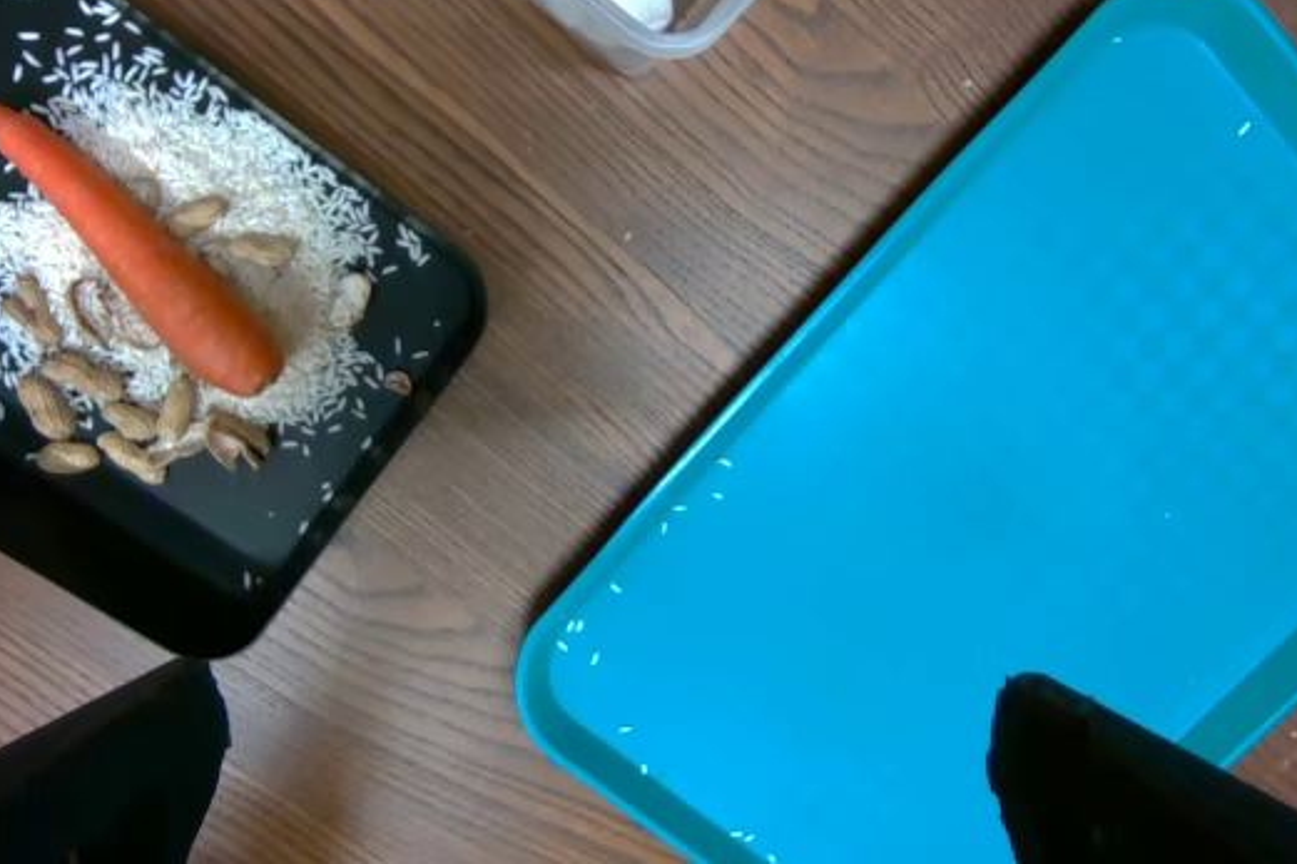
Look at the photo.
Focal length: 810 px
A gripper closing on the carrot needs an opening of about 2.5 centimetres.
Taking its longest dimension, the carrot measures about 13.2 centimetres.
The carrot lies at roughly 27.6 centimetres from the camera.
